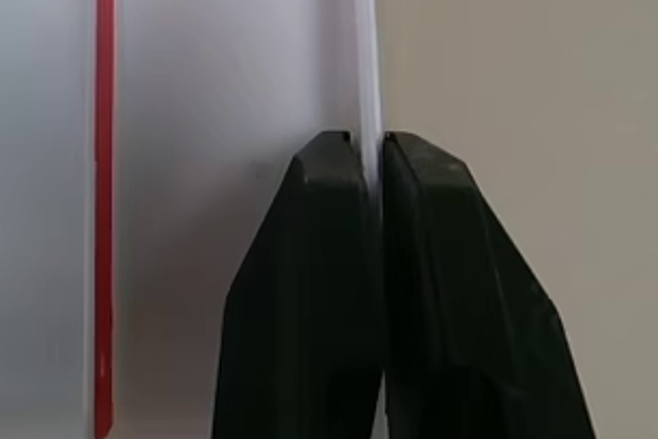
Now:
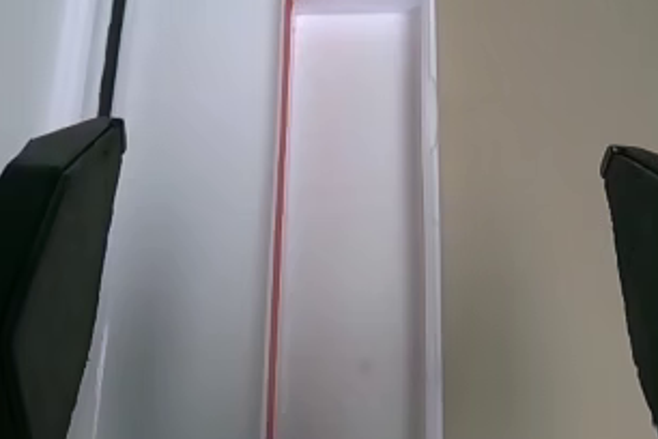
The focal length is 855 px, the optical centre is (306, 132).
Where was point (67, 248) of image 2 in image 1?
on the gripper
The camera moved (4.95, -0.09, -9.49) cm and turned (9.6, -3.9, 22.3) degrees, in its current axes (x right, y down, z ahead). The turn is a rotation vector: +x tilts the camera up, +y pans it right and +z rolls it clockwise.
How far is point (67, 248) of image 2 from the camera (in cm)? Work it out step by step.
In image 1: it moves with the camera, so can't triangulate
Depth by eye ~ 9.9 cm
